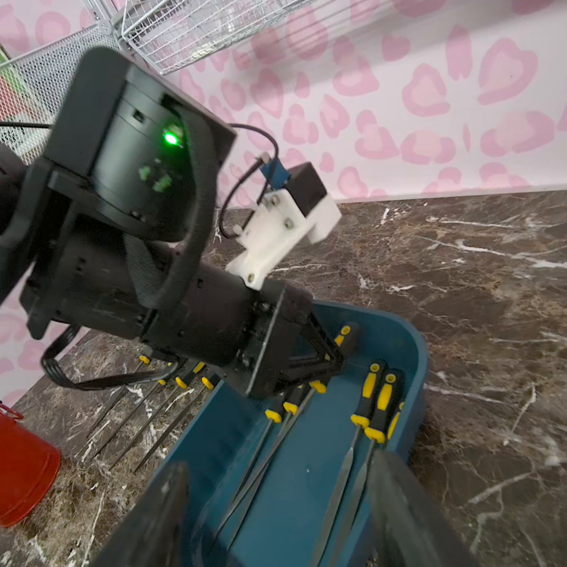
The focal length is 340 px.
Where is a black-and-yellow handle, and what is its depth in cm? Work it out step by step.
Location: (376, 370)
Endpoints: (358, 425), (382, 360)
Span in pixels = sqrt((382 - 358)^2 + (425 - 360)^2) = 69 px
True span: about 6.0 cm
Distance = focal length * true span / span in pixels = 340 * 6.0 / 69 = 29.6 cm
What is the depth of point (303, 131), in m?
0.608
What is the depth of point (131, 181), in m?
0.147
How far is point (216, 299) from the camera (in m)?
0.197
